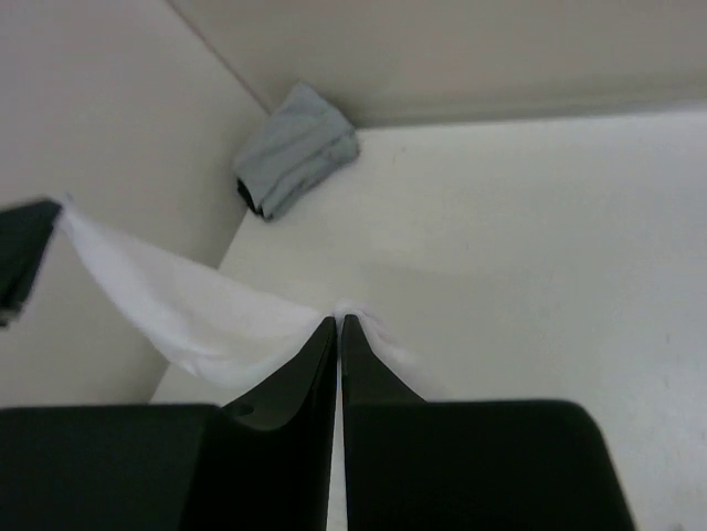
The surface at (291, 93) — depth?
78.4 centimetres
How far off is the surface at (77, 120) from whoever took this picture?
64.7 centimetres
Is the surface at (30, 225) nearer the camera than the surface at (414, 100), or is it the reverse?
The surface at (30, 225)
How much distance separates the camera from the surface at (470, 97)?
64.1 centimetres
Camera-to-surface at (234, 92) range?
85.4 centimetres
For this image, determine the depth of the surface at (409, 277).
58.3 centimetres
What's the 3D distance the surface at (234, 92) to the surface at (291, 93)?
14.4 centimetres
